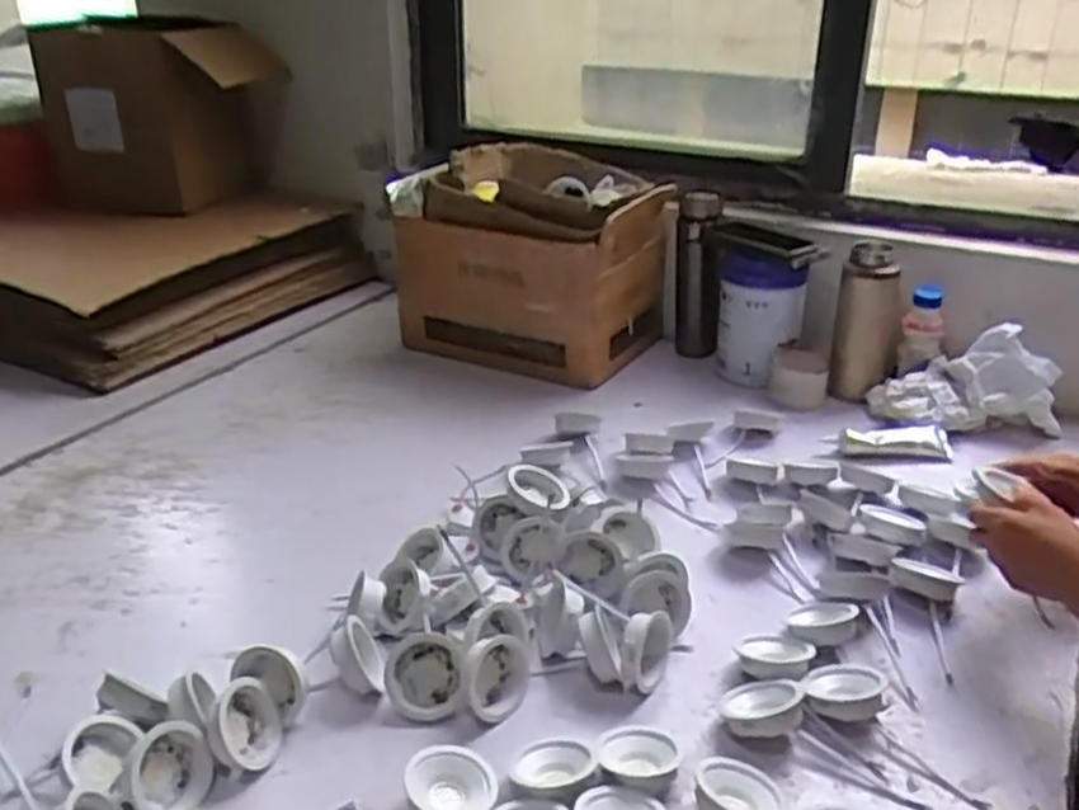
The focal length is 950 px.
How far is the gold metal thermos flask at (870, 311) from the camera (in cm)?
138.3
